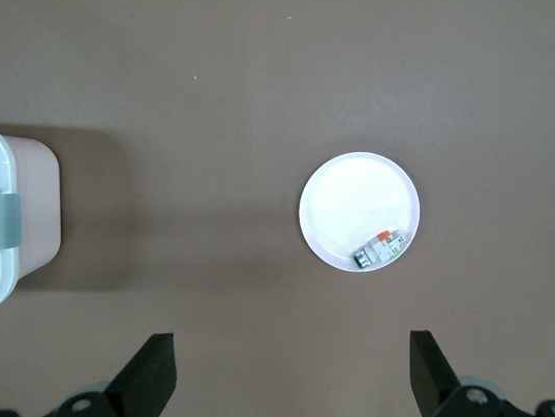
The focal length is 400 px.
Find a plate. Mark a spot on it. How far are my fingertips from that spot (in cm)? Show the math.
Where the fingertips would meet: at (292, 340), depth ≈ 16.4 cm
Plate: at (361, 195), depth ≈ 62.2 cm
Forward = object depth - fingertip depth = 62.2 - 16.4 = 45.8 cm
Right of the fingertips ≈ 7.7 cm
Down from the fingertips ≈ -5.8 cm
Straight-line distance = √(forward² + right² + down²) = √(45.8² + 7.7² + (-5.8)²) = 46.8 cm
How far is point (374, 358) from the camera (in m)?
0.654
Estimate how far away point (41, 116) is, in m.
0.608
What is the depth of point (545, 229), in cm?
63.5
